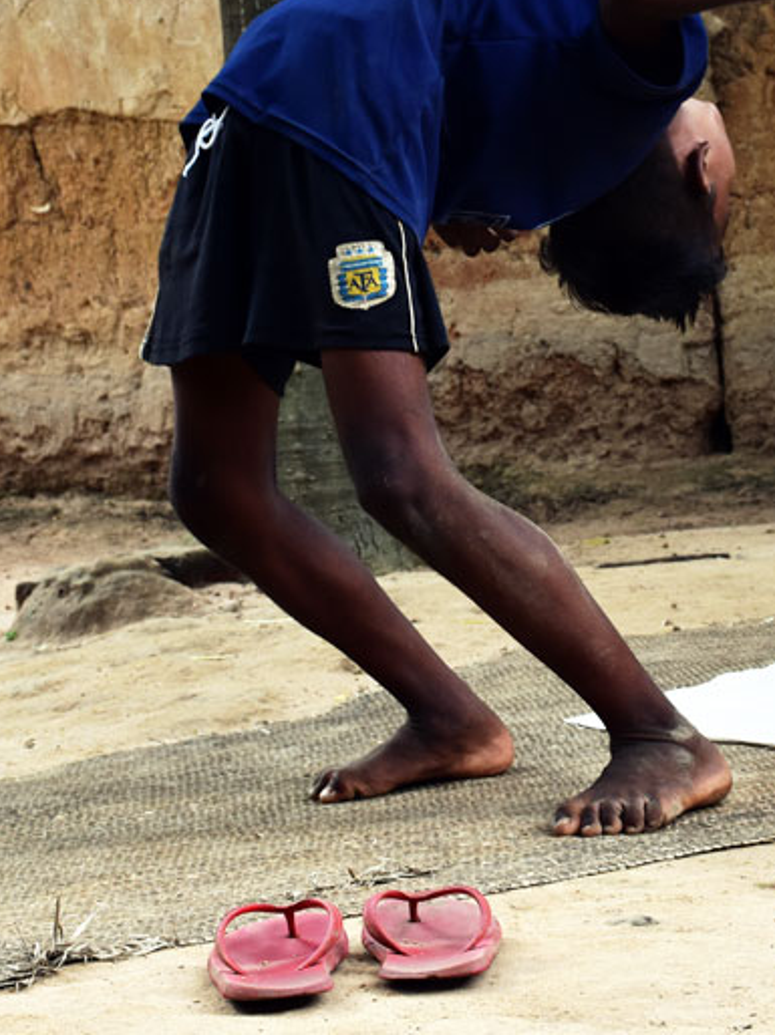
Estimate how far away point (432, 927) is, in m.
2.012
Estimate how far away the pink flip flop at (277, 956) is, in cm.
197.9
